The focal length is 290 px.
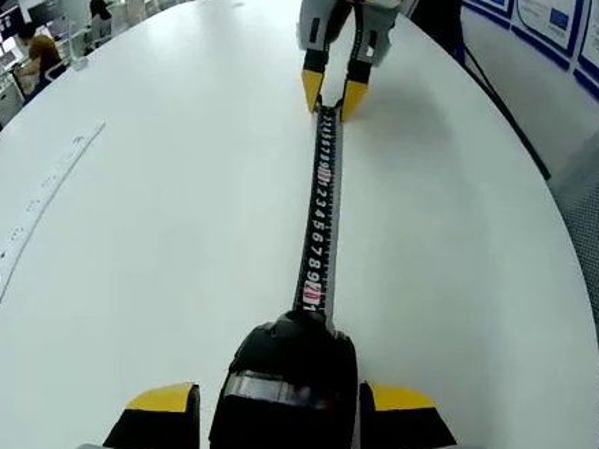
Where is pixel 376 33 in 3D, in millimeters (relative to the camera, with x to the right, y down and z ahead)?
(73, -182, 226)

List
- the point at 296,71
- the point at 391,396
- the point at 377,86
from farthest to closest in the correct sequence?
the point at 296,71
the point at 377,86
the point at 391,396

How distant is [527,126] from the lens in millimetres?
1448

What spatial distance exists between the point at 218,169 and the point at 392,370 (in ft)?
0.701

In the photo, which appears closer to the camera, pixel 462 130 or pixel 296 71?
pixel 462 130

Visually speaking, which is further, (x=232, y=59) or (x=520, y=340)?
(x=232, y=59)

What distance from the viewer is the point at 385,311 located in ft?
0.559

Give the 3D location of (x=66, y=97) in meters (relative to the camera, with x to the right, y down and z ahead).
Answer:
(-0.543, -0.314, 0.473)

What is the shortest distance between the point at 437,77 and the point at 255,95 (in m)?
0.290

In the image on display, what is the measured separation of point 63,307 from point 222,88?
1.078ft

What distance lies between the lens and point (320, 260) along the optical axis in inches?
7.31

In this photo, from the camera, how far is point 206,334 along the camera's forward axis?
16.4 cm

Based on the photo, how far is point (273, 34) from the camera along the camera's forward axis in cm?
52.6

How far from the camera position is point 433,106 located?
32.3 cm

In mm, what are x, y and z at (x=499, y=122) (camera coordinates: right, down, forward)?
(274, -145, 313)

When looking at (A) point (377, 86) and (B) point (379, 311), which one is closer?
(B) point (379, 311)

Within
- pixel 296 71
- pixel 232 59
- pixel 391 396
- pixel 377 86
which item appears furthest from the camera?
pixel 232 59

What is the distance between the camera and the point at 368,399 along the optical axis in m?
0.087

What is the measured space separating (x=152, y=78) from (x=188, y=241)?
0.395 meters

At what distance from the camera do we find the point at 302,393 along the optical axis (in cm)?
6.8

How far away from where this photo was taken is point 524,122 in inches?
58.07

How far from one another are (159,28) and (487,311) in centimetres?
114.1

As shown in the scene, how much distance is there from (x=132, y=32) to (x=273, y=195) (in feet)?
3.882
